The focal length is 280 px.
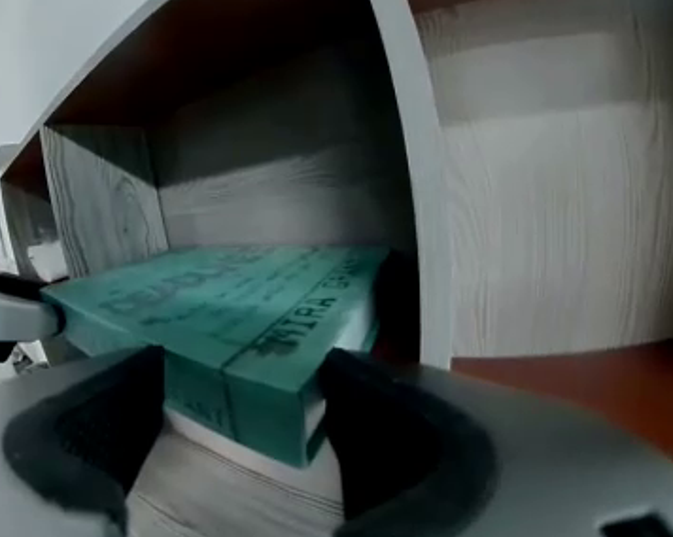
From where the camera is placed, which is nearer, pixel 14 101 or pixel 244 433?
pixel 244 433

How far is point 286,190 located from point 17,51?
94.9 centimetres

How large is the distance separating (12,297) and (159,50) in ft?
0.67

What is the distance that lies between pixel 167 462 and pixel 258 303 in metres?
0.50

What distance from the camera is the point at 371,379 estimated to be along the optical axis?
0.08 m

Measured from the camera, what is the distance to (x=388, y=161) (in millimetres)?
211

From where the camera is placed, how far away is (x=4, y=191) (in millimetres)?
260

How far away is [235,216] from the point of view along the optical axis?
270mm

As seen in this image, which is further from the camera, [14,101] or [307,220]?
[14,101]

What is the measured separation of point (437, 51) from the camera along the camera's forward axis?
0.17 meters

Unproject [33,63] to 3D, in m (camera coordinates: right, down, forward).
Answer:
(-0.677, -0.466, 0.300)

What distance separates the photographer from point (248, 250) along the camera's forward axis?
0.854 feet

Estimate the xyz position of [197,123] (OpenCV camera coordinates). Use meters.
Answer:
(-0.139, -0.150, 0.246)

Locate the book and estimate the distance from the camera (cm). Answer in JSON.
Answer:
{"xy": [227, 303], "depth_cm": 11.9}

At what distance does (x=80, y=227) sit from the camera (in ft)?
0.67

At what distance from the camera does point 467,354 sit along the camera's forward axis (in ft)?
0.80

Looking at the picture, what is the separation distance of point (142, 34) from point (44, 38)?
618 millimetres

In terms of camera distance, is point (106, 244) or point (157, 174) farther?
point (157, 174)
